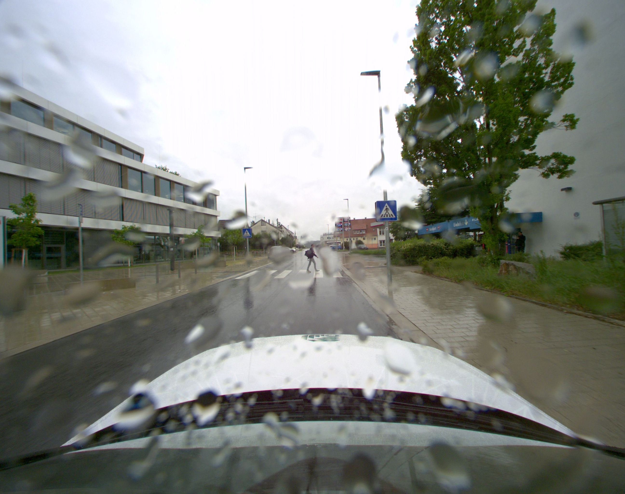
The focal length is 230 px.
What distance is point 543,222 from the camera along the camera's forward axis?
45.1ft

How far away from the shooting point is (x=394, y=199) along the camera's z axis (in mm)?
8751

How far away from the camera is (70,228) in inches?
1003

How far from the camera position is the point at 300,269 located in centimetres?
1562

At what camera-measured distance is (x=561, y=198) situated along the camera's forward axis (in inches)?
499

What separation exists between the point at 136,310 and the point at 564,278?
9.90m

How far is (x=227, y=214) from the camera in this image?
59.7 feet

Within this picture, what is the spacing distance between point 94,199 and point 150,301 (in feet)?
97.8

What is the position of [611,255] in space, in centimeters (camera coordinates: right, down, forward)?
(660, 21, 524)

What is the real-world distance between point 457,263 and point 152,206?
38963 mm

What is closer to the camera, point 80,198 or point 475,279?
point 475,279

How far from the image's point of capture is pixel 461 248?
601 inches

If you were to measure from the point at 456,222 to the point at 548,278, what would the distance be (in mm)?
20687

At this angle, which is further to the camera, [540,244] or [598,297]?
[540,244]

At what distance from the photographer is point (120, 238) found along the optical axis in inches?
928

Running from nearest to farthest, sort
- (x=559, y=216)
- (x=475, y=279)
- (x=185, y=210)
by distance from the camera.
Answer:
1. (x=475, y=279)
2. (x=559, y=216)
3. (x=185, y=210)

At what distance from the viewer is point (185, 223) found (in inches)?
1567

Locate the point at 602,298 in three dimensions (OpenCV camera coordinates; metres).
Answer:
(5.33, 0.97, 4.37)

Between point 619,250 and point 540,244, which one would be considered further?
point 540,244

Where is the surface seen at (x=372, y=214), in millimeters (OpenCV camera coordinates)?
(2059, -1136, 8694)

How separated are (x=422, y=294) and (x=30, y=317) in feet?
32.3

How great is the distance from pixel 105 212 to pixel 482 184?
122ft

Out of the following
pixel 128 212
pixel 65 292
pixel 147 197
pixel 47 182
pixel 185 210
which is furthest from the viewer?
pixel 185 210
